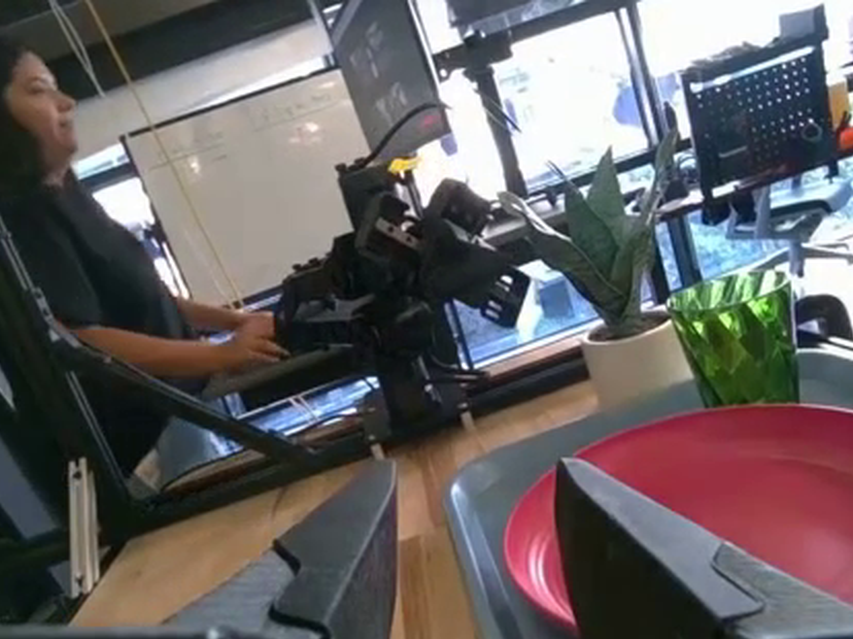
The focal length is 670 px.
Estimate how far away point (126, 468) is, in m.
0.812
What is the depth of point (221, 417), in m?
0.773
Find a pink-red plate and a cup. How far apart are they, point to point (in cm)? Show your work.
Pink-red plate: at (812, 483), depth ≈ 42.3 cm
Cup: at (730, 312), depth ≈ 48.1 cm
Offset across the image ≈ 11.7 cm
Depth offset = 48.1 − 42.3 = 5.8 cm
Distance = √(offset across the image² + depth offset²) = √(11.7² + 5.8²) = 13.1 cm
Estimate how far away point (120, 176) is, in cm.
340.2
